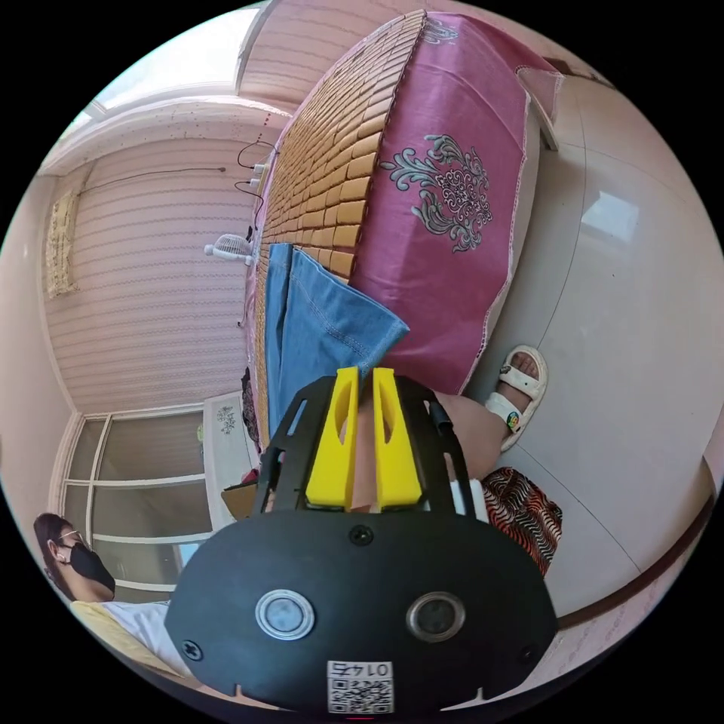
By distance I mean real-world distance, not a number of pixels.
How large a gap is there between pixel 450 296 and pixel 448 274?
0.03 meters

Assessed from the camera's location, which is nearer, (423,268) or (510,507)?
(423,268)

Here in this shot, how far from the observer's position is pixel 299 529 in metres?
0.04

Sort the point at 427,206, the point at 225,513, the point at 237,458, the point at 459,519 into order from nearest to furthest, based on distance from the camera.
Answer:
the point at 459,519 → the point at 427,206 → the point at 225,513 → the point at 237,458

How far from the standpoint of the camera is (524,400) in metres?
0.47

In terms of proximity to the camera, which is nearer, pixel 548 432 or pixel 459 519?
pixel 459 519

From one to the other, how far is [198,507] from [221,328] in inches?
72.67

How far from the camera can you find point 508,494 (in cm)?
44.2

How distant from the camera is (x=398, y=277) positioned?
0.19 metres

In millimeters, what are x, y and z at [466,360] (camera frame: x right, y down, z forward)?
(180, -15, 341)

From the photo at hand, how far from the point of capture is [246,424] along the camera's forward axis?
1.85 meters

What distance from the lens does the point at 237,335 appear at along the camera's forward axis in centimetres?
214.9

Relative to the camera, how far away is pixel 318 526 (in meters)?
0.04

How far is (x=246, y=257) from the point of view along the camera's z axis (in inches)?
45.41

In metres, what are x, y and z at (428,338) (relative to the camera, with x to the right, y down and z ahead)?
(0.085, -0.039, 0.263)

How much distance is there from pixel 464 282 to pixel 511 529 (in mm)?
585

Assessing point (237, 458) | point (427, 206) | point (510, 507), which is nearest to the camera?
point (427, 206)

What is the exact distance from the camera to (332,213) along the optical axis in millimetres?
199

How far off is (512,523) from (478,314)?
20.83 inches

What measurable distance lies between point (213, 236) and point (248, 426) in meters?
1.87

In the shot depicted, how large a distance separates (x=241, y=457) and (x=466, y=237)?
7.582ft

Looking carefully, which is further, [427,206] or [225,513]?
[225,513]

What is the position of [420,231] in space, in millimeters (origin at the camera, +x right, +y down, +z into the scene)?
(55, -132, 174)
